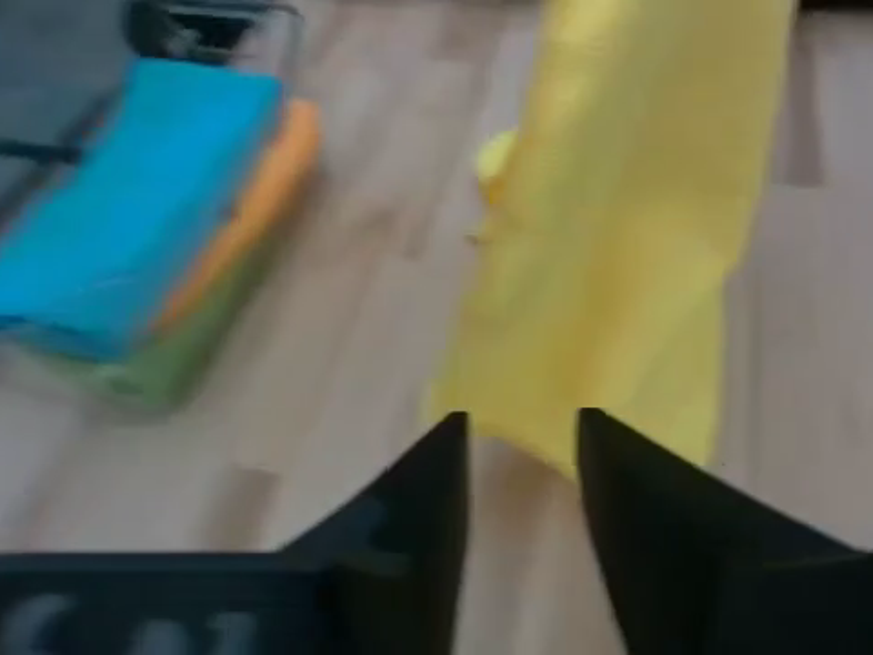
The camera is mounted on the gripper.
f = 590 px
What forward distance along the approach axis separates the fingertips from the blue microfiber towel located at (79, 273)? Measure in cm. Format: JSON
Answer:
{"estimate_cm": 17.6}
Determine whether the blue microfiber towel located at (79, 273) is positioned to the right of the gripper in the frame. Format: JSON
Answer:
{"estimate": false}
